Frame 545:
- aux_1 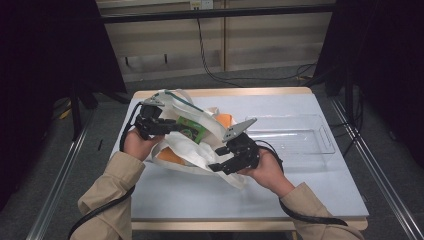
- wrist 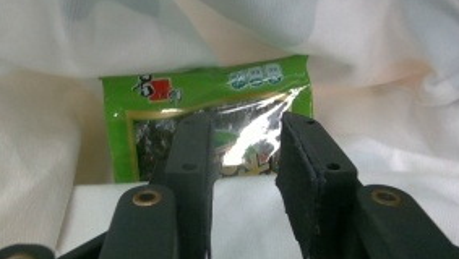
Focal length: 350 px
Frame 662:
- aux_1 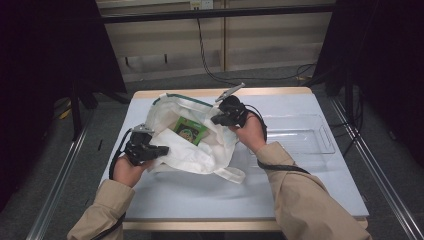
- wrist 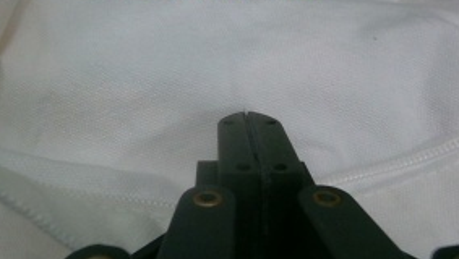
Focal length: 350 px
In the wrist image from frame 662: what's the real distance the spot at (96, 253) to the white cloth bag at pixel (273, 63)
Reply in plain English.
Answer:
roughly 6.9 cm
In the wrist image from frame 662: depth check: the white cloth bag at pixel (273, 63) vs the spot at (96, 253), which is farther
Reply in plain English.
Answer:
The white cloth bag at pixel (273, 63) sits farther back.
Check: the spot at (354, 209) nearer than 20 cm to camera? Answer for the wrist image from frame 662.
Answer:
yes
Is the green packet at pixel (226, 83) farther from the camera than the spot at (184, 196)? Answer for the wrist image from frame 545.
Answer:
yes
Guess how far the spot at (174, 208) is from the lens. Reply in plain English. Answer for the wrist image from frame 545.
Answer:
The depth is 6.8 cm.
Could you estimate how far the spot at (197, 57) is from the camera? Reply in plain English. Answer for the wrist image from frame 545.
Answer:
Its depth is about 17.7 cm.
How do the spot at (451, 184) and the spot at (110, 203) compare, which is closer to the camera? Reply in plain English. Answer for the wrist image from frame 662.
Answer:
Should be the spot at (110, 203).
